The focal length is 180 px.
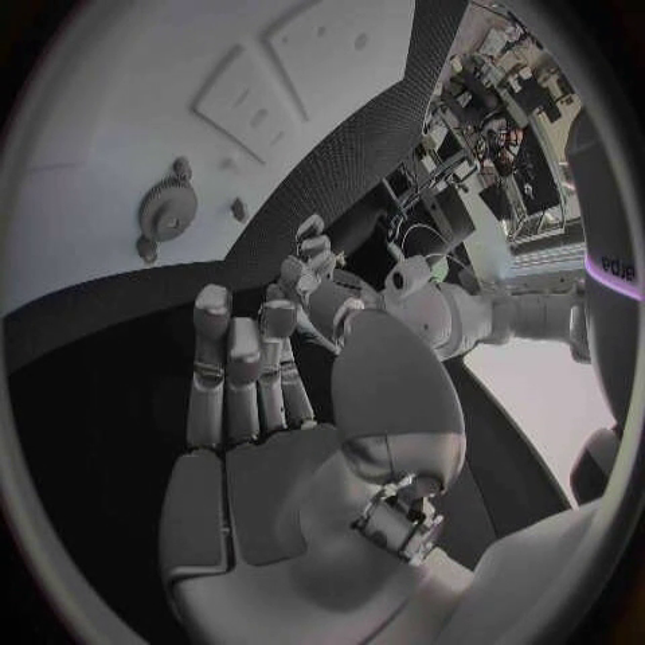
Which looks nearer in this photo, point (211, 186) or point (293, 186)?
point (211, 186)

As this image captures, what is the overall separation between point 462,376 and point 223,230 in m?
2.491

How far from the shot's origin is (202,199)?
0.523ft

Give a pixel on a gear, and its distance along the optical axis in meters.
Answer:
(171, 207), 0.118 meters

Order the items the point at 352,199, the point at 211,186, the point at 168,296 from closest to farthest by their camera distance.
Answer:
the point at 211,186 < the point at 168,296 < the point at 352,199

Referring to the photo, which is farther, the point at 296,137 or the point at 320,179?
the point at 320,179

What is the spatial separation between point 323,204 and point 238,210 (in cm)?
27.3

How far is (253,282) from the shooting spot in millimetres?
555

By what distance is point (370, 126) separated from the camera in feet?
0.768

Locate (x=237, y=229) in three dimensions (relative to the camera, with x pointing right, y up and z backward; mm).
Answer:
(-129, 119, -259)

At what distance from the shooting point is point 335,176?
1.084 ft

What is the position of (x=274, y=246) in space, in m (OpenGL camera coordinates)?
(-0.110, 0.154, -0.441)

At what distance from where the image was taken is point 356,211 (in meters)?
1.261

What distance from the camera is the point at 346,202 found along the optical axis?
1.649 feet

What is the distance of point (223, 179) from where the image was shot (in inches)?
6.32

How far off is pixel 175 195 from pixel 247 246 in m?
0.228

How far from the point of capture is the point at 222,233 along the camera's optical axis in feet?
0.782

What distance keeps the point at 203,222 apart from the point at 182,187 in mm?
75
